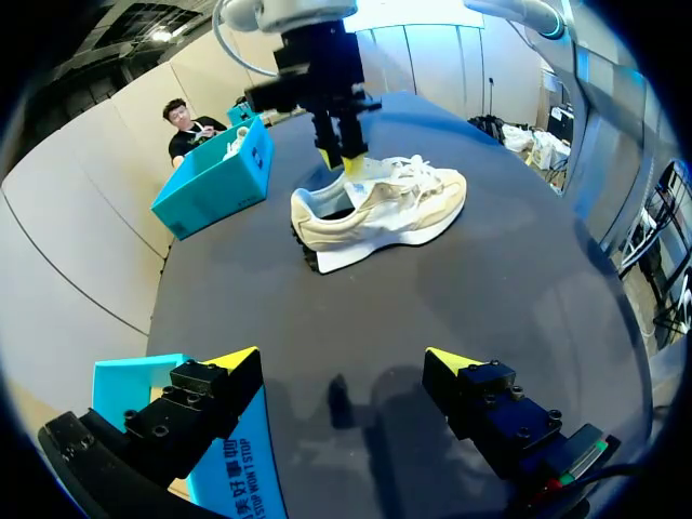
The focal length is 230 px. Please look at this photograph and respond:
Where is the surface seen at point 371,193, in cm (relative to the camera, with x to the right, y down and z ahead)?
(3.3, -8.6, 26.2)

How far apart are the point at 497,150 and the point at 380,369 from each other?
0.577m

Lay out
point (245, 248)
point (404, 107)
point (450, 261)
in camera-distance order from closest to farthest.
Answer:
point (450, 261) < point (245, 248) < point (404, 107)

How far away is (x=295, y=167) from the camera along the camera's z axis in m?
0.572

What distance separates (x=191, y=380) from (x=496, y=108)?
2.932 m

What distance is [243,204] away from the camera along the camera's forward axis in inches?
20.00

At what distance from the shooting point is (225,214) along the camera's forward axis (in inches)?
20.29

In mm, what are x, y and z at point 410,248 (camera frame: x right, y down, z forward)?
(101, -26, 335)

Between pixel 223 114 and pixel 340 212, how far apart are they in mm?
2592

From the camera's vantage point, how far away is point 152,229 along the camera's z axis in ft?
5.381

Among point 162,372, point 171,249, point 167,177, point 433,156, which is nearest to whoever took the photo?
point 162,372

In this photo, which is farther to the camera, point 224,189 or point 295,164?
point 295,164

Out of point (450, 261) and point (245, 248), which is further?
point (245, 248)

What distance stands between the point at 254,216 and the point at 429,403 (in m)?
0.486

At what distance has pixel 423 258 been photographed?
12.55 inches

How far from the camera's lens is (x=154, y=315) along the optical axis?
40.0cm

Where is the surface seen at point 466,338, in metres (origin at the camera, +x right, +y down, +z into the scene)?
(0.150, 0.090, 0.240)

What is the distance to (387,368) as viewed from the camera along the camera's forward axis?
247mm

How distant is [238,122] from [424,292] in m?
1.950

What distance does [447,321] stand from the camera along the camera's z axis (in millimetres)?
260

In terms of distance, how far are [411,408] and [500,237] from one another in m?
0.284

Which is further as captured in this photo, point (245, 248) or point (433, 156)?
point (433, 156)

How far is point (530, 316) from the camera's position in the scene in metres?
0.225
